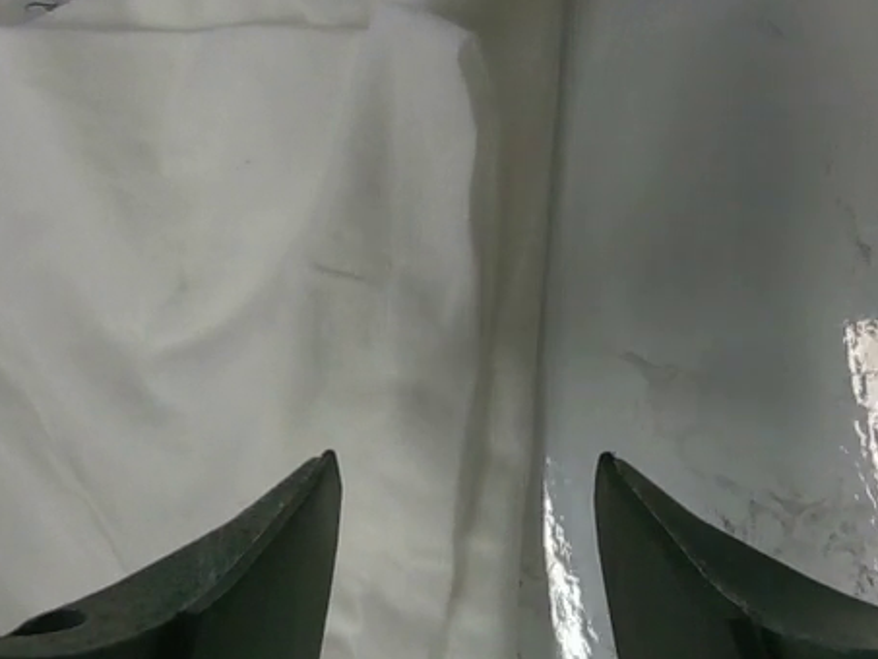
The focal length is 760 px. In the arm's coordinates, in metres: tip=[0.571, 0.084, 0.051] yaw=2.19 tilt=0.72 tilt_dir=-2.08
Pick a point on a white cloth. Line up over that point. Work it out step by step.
White cloth: at (200, 227)
Spot straight below the gripper: (518, 426)
Error right in the picture: about -0.087 m
Error up in the picture: about 0.046 m
Picture right, in the arm's axes = (cos(yaw), sin(yaw)) = (cos(2.19), sin(2.19)) = (-0.580, 0.814)
Picture up, in the arm's axes = (-sin(yaw), cos(yaw)) = (-0.814, -0.580)
Move = error right * picture right + error up * picture up = -0.087 * (-0.580, 0.814) + 0.046 * (-0.814, -0.580) = (0.013, -0.097) m
Goal = tip + move = (0.571, 0.084) + (0.013, -0.097) = (0.584, -0.013) m
Length of the move = sqrt(0.013^2 + (-0.097)^2) = 0.098 m
Lined up to begin with (within 0.02 m)? 0.098 >= 0.02, so no
